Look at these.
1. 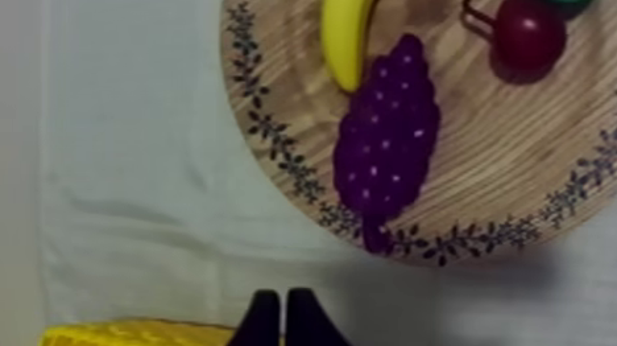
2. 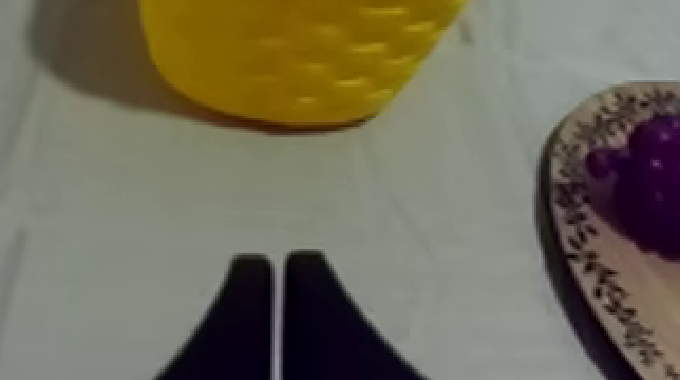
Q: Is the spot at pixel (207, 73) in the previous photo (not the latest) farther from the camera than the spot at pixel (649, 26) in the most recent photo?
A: No.
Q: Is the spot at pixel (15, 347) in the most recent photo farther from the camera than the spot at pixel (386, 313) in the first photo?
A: No.
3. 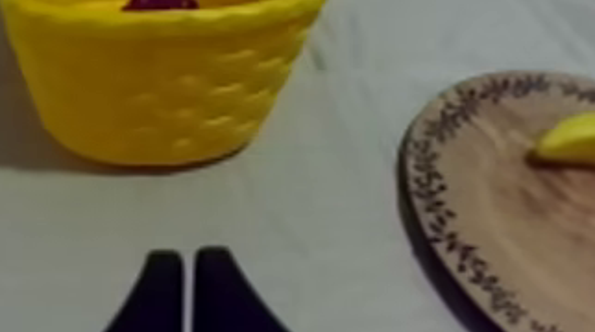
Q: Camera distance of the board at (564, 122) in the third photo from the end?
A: 0.312 metres.
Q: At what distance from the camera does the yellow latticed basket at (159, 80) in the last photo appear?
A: 0.371 metres.
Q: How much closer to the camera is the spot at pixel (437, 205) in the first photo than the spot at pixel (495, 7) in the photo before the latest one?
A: 0.246 metres.
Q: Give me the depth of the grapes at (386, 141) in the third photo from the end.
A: 0.298 metres.
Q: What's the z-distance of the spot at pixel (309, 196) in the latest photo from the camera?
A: 0.437 metres.
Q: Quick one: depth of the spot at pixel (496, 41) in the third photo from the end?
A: 0.294 metres.
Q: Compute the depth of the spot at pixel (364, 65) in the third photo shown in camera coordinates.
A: 0.567 metres.
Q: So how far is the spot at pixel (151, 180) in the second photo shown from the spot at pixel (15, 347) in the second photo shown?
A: 0.113 metres.
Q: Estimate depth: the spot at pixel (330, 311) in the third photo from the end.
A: 0.387 metres.
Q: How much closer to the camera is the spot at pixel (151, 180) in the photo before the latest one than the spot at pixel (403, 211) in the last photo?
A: 0.059 metres.
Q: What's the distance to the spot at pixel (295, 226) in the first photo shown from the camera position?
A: 0.390 metres.
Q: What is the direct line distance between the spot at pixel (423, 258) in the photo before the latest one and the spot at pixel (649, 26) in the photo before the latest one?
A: 0.369 metres.
